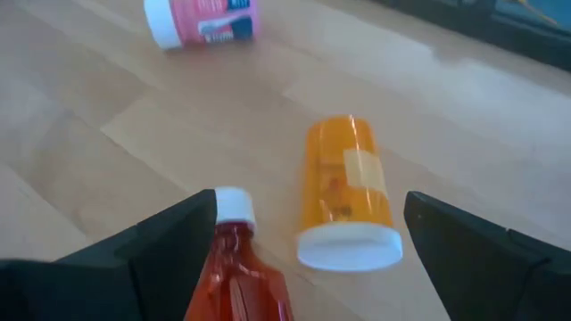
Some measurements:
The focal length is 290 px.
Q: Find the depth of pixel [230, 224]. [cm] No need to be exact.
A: 14 cm
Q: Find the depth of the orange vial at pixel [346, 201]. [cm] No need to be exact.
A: 12 cm
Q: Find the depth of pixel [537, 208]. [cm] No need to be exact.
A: 16 cm
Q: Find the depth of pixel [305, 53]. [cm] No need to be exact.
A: 23 cm
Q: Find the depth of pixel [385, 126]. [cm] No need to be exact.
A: 19 cm
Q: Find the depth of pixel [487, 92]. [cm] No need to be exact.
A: 21 cm
